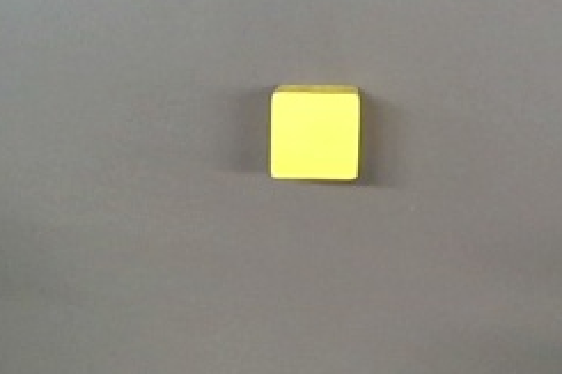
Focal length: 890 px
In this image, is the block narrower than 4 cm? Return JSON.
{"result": false}

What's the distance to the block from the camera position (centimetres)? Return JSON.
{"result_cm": 49.7}

